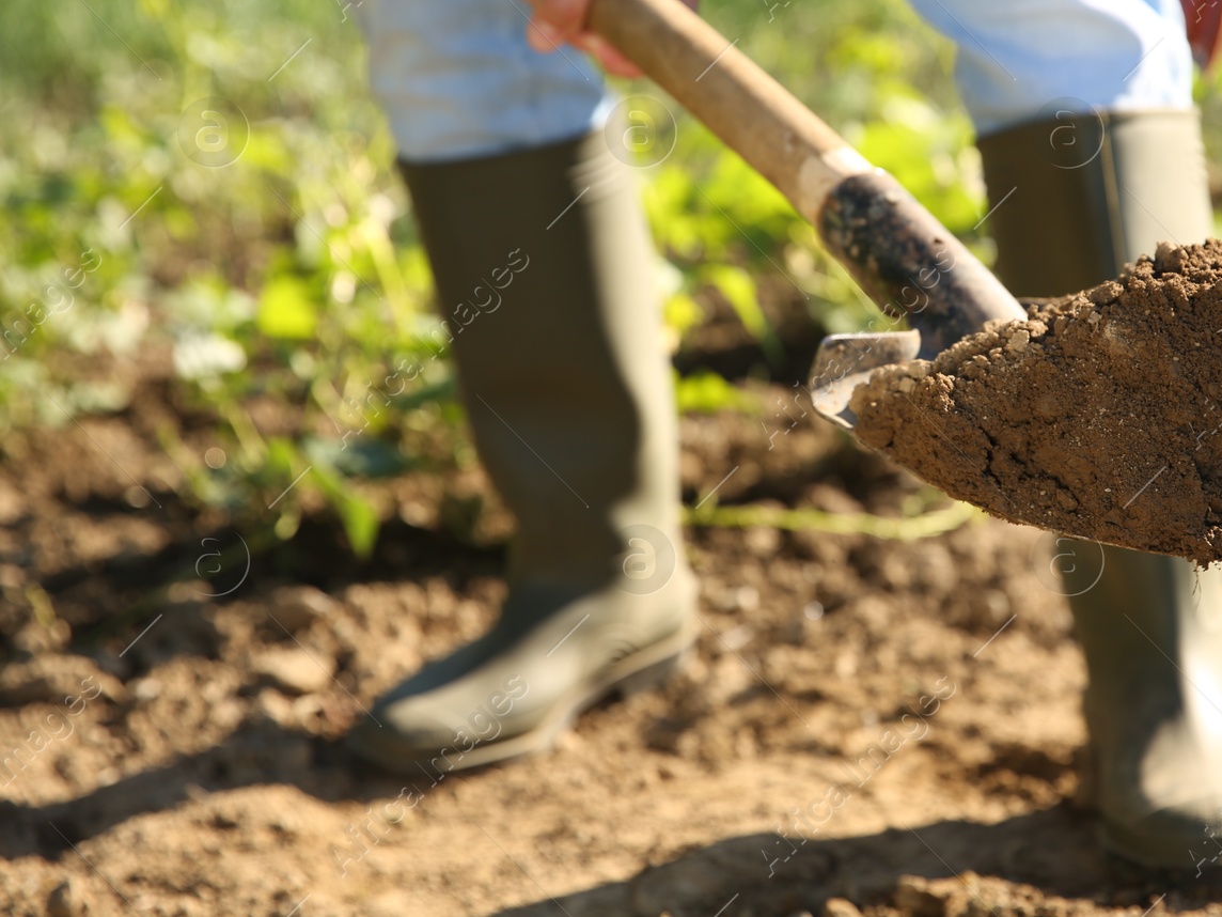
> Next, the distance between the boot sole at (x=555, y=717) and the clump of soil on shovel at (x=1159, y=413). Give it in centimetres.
42.4cm
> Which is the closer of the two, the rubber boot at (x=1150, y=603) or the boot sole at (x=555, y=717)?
the rubber boot
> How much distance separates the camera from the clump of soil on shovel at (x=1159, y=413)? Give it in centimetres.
81.6cm
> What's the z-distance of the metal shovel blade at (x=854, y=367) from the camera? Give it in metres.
0.866m
